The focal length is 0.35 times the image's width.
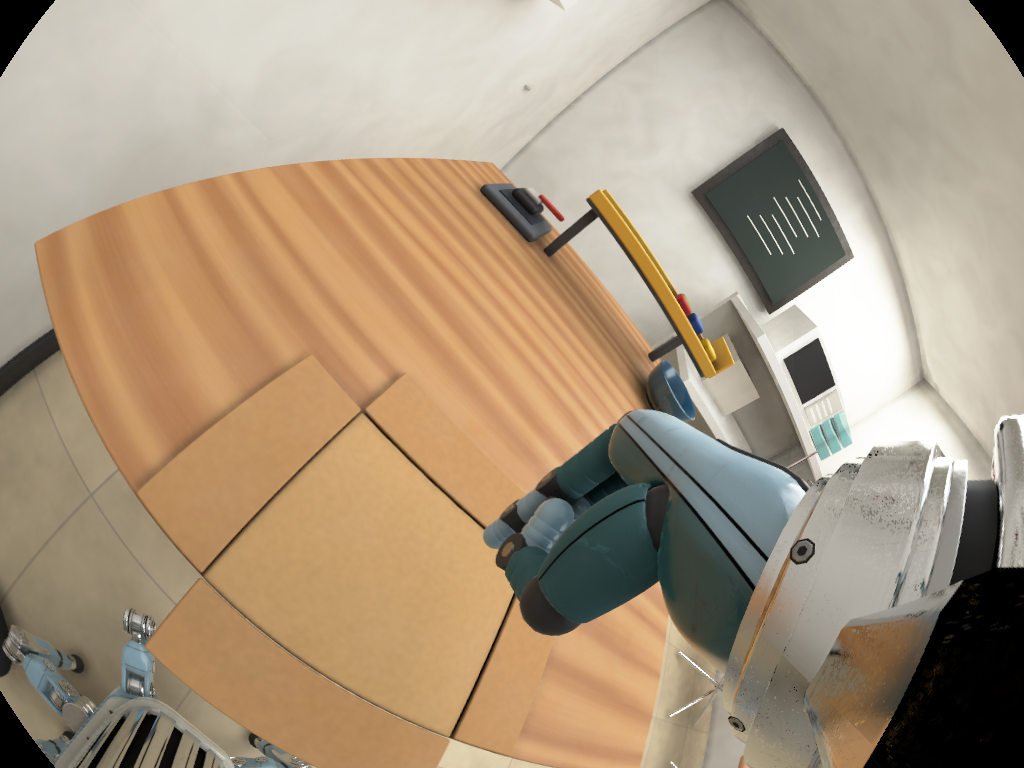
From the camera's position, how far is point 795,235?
1.93 metres

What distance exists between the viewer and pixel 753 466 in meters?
0.06

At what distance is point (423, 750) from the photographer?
0.12 m

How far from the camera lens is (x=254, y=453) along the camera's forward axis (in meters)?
0.15

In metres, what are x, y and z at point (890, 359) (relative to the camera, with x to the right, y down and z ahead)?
(3.543, -0.229, 2.016)

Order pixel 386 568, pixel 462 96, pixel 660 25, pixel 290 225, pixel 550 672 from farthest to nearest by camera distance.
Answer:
pixel 660 25, pixel 462 96, pixel 290 225, pixel 550 672, pixel 386 568

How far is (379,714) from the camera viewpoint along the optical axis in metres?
0.12

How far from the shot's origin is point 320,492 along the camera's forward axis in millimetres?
170

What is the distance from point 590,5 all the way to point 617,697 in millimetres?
2196

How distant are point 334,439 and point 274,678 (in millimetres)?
138

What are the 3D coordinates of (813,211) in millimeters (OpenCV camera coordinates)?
(2230, -1276, 1777)

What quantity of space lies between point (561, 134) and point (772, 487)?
296.1 cm

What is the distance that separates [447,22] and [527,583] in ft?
4.62

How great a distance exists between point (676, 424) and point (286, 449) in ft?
0.60

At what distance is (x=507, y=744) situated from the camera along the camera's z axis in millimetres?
146

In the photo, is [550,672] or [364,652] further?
[550,672]

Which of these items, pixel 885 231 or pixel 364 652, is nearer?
pixel 364 652

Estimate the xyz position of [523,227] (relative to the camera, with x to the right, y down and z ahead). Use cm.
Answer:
(1.9, -25.7, 55.3)

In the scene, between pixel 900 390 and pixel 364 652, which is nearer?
pixel 364 652

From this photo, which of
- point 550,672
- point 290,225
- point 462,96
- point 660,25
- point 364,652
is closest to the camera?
point 364,652

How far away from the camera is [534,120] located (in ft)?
6.71

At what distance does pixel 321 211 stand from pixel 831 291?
3.38 meters

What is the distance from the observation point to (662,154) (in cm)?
211.1
